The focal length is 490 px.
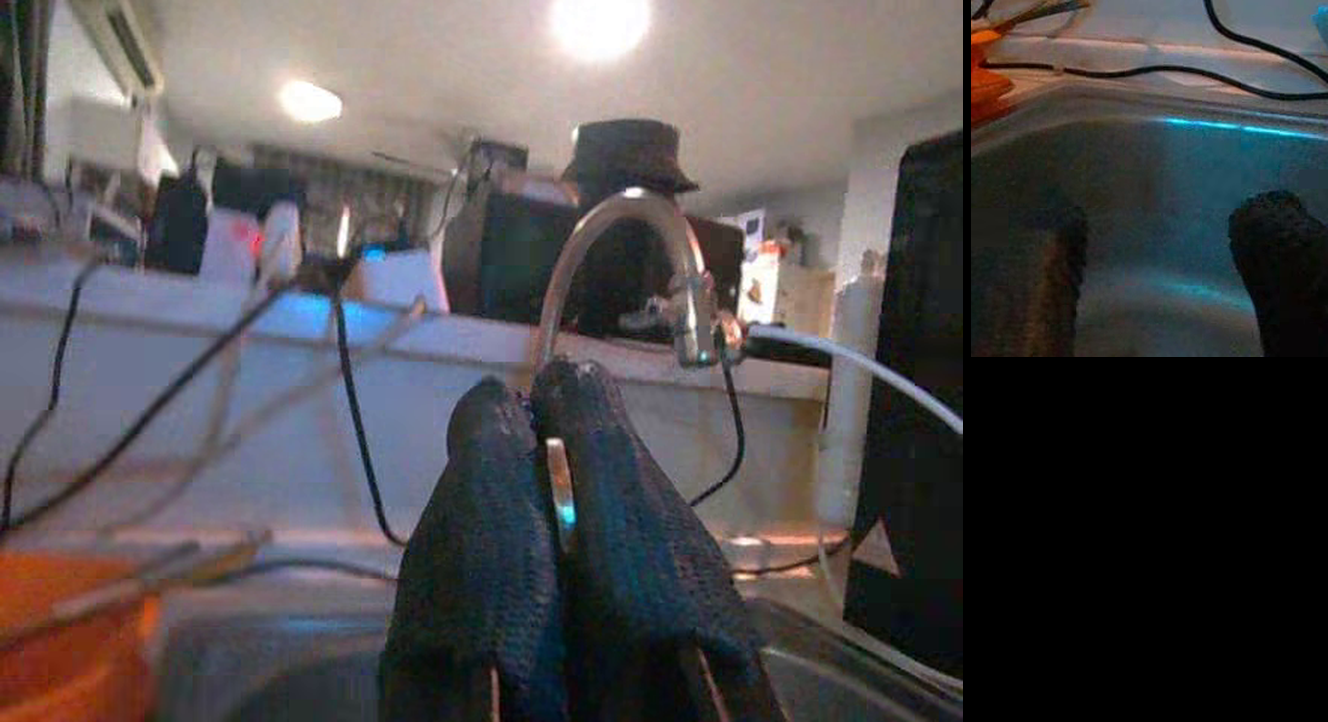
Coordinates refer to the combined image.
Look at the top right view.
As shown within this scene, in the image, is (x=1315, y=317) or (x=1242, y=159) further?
(x=1242, y=159)

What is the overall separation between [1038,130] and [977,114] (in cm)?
4.9

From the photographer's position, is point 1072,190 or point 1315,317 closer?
point 1315,317

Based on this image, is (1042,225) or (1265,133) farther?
(1265,133)

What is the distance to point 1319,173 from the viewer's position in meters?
0.38

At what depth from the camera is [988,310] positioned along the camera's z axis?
0.06 meters

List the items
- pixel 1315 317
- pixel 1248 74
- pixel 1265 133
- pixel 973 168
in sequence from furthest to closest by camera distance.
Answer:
1. pixel 1248 74
2. pixel 1265 133
3. pixel 973 168
4. pixel 1315 317

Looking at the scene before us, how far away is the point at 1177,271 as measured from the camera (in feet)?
1.45

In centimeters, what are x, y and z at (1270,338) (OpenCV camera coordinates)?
(2.0, 2.6, 8.0)

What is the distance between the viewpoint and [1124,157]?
0.41 meters

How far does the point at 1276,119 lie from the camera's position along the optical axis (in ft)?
1.30

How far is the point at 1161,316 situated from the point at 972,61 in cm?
26.5

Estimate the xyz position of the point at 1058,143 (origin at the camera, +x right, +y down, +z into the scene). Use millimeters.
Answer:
(-73, -28, 383)

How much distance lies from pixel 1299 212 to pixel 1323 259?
0.02 m

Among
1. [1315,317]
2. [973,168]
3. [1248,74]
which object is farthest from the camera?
[1248,74]

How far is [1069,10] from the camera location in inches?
14.81

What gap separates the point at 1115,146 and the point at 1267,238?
0.33m

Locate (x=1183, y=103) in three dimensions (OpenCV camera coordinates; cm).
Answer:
(2.9, -6.5, 42.2)

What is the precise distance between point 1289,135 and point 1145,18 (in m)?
0.20

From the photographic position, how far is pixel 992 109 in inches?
15.04

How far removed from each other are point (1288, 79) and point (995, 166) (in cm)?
27.1

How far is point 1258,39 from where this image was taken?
446mm

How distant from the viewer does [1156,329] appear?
412mm
